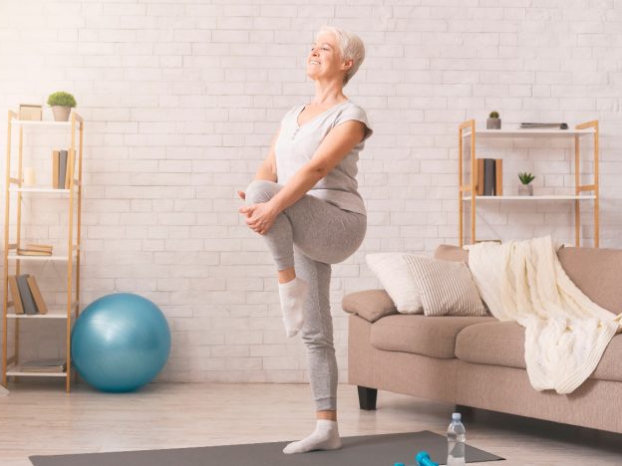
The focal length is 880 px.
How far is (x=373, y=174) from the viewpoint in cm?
542

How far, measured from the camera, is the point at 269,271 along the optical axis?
17.6 ft

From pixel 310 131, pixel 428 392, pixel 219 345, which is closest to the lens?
pixel 310 131

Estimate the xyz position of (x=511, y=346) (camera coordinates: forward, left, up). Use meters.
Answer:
(3.55, -0.81, -0.46)

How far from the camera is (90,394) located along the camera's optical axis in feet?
15.8

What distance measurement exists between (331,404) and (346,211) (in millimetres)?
703

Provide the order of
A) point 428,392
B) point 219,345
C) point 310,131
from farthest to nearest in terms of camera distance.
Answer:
1. point 219,345
2. point 428,392
3. point 310,131

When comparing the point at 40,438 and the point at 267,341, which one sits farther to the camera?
the point at 267,341

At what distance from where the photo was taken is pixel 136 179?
5344 millimetres

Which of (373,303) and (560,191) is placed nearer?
(373,303)

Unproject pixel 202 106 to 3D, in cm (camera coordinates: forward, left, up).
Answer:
(538, 66, 77)

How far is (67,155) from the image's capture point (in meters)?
5.03

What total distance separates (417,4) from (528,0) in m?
0.71

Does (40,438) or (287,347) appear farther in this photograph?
(287,347)

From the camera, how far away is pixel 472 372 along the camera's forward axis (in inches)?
147

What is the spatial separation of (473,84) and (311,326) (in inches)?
110

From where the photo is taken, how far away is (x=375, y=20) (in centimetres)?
543

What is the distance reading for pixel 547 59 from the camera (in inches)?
217

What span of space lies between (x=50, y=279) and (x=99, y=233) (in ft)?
1.32

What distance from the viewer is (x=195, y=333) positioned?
5.35 metres

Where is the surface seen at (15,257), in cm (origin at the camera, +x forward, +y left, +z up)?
(491, 165, -14)

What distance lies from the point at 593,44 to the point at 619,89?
324mm

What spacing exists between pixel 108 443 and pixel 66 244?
2.09m
